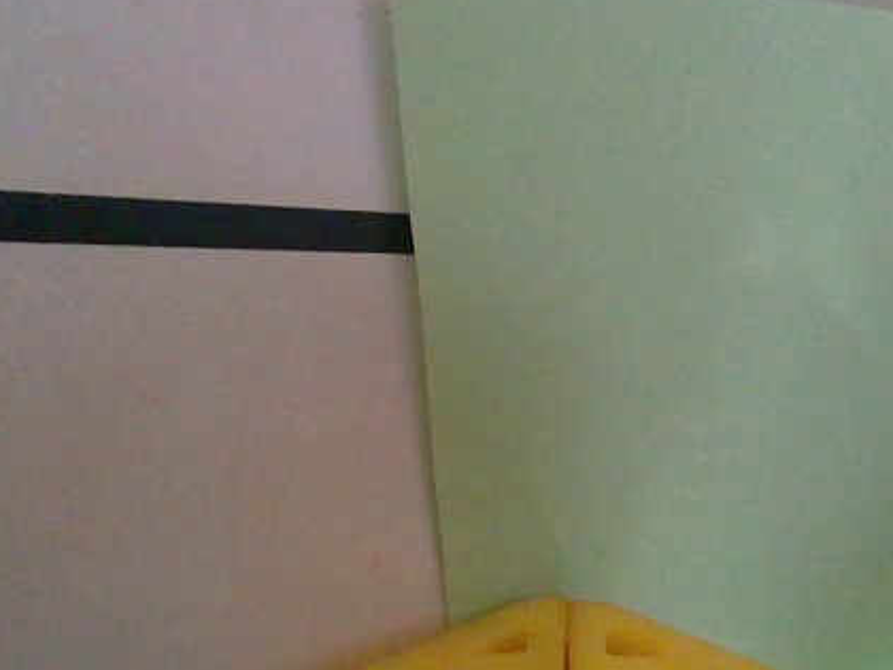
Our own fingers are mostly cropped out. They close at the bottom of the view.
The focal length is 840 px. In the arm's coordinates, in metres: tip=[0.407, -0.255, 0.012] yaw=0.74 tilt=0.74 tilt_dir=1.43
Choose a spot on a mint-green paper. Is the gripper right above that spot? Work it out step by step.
Mint-green paper: pixel (689, 196)
Spot straight below the gripper: (554, 636)
Gap right in the picture ≈ 0.018 m
Gap up in the picture ≈ 0.051 m
Picture right, in the arm's axes = (cos(yaw), sin(yaw)) = (cos(0.74), sin(0.74)) = (0.738, 0.674)
Picture up, in the arm's axes = (-sin(yaw), cos(yaw)) = (-0.674, 0.738)
Move = gap right * picture right + gap up * picture up = 0.018 * (0.738, 0.674) + 0.051 * (-0.674, 0.738) = (-0.021, 0.050) m
New position = tip + move = (0.407, -0.255) + (-0.021, 0.050) = (0.386, -0.205) m
Distance to move = sqrt((-0.021)^2 + 0.050^2) = 0.054 m
Lined up (within 0.02 m)? 0.054 >= 0.02, so no
